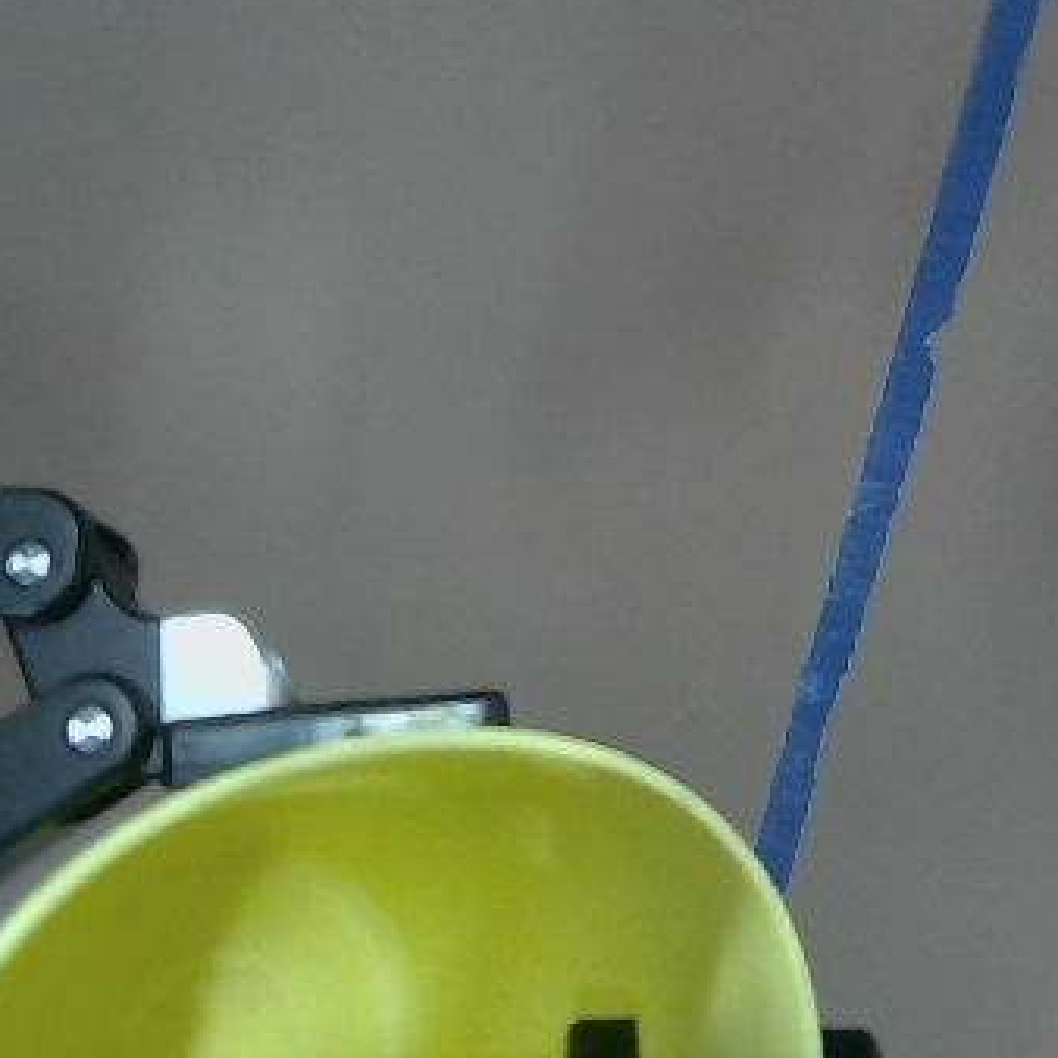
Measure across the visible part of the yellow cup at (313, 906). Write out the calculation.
Actual size ~ 7.4 cm
Edge pixels: (23, 906), (780, 906)
Apparent size = 780 - 23 = 757 px
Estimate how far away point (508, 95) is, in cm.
34.0
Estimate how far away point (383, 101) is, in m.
0.358
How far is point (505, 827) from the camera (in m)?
0.163
